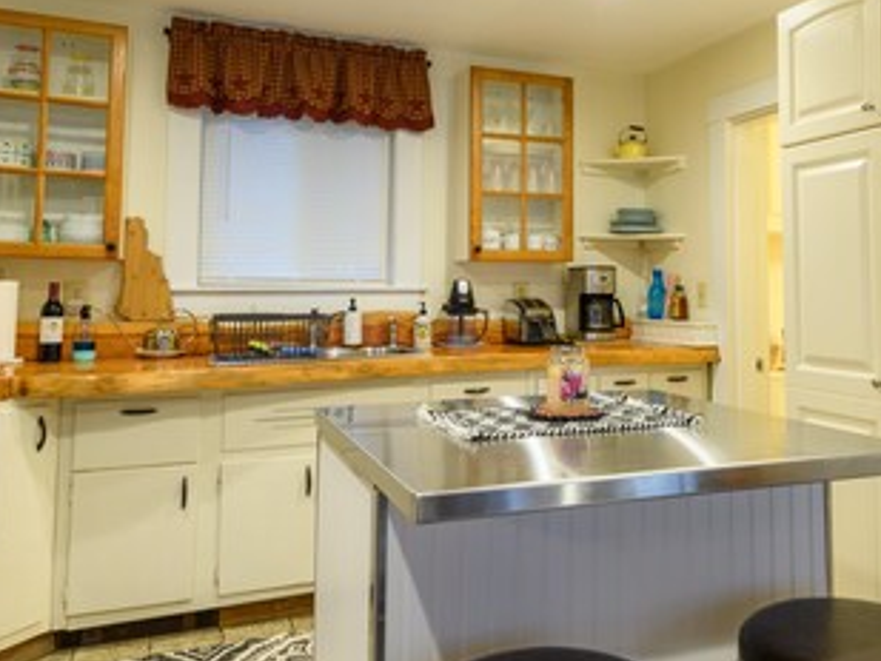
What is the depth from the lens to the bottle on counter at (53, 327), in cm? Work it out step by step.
Edge pixels: (53, 281), (50, 362)
Real span parallel to the image plane ≈ 30.5 cm
Span in the image = √((53 - 50)² + (362 - 281)²) = 81 px
Focal length ≈ 810 px
Depth = focal length · real span / span in the image = 810 · 30.5 / 81 = 305.0 cm
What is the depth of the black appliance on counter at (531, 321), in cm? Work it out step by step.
Edge pixels: (501, 321), (558, 322)
Real span parallel to the image plane ≈ 27.3 cm
Span in the image = √((558 - 501)² + (322 - 321)²) = 57 px
Depth = focal length · real span / span in the image = 810 · 27.3 / 57 = 387.9 cm
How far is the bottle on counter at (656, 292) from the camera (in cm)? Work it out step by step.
Edge pixels: (658, 265), (655, 320)
Real span parallel to the image plane ≈ 28.4 cm
Span in the image = √((658 - 655)² + (320 - 265)²) = 55 px
Depth = focal length · real span / span in the image = 810 · 28.4 / 55 = 418.3 cm
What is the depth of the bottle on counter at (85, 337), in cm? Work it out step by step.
Edge pixels: (84, 304), (84, 364)
Real span parallel to the image plane ≈ 23.3 cm
Span in the image = 364 - 304 = 60 px
Depth = focal length · real span / span in the image = 810 · 23.3 / 60 = 314.6 cm
